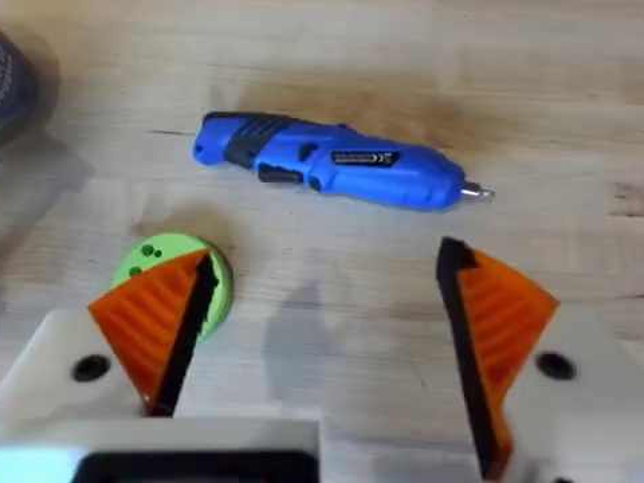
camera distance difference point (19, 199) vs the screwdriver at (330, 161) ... 2.2 inches
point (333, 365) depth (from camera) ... 14.7 inches
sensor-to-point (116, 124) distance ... 16.8 inches
